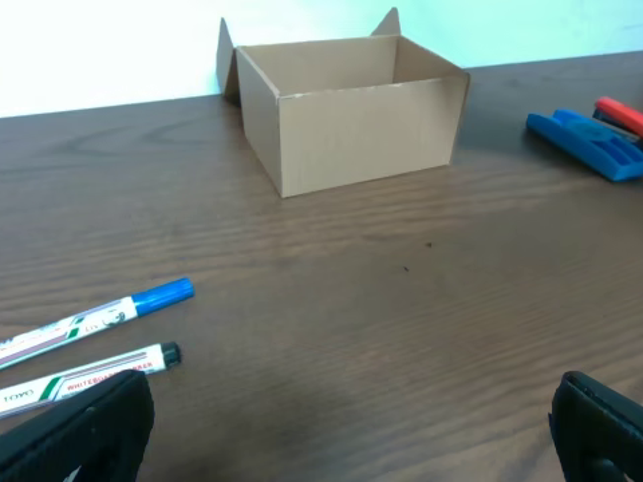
The blue clip — how long is it?
0.120 m.

What's the distance to the blue clip from the camera position?
0.492 m.

